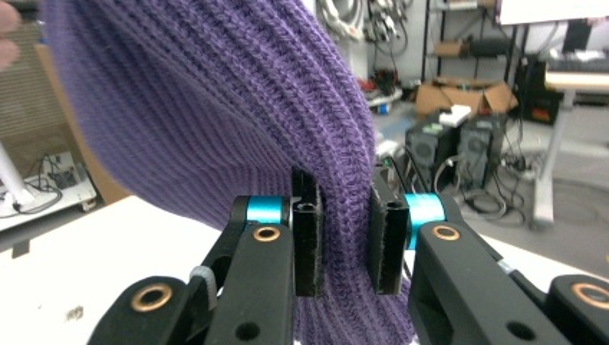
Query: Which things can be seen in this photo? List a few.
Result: Purple knit, black gripper, white table, cardboard box, cables
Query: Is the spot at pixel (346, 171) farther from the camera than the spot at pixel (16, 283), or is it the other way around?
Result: The spot at pixel (16, 283)
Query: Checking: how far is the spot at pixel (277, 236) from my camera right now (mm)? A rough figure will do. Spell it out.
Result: Sixty-nine millimetres
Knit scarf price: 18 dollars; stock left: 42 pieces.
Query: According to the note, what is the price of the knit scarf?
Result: The knit scarf costs 18 dollars.
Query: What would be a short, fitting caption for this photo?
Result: Gripper holding purple knitted fabric
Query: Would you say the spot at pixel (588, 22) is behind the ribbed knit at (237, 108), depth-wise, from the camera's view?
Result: Yes
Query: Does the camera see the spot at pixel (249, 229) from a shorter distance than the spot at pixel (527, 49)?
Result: Yes
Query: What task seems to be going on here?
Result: Picking up or handling a knitted item
